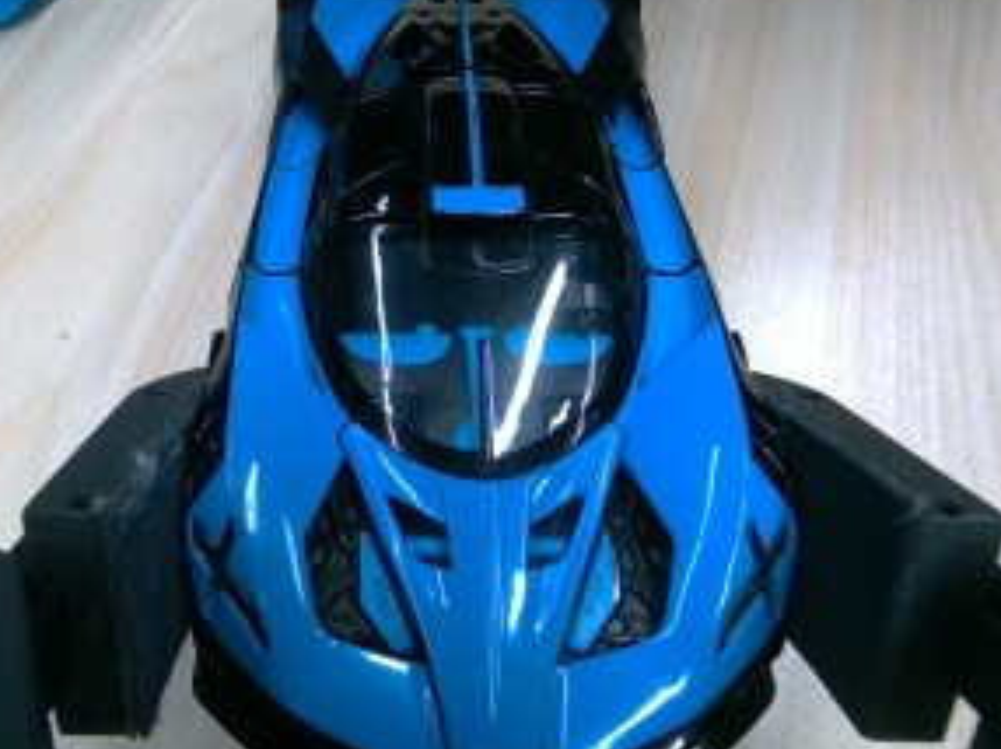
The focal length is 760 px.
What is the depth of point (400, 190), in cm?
8.5
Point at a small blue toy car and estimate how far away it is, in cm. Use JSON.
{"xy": [491, 533], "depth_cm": 6.8}
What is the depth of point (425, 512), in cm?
7.0
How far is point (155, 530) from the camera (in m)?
0.07
